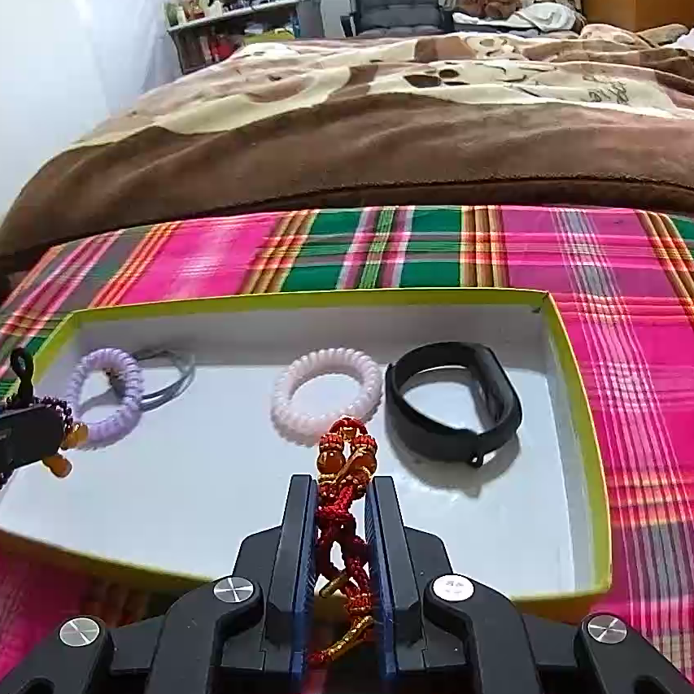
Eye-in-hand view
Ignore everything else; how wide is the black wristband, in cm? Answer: Looks like 5.6 cm.
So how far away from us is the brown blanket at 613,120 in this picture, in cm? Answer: The camera is 67.0 cm from the brown blanket.
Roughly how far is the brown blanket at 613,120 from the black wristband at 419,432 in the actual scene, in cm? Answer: About 77.6 cm apart.
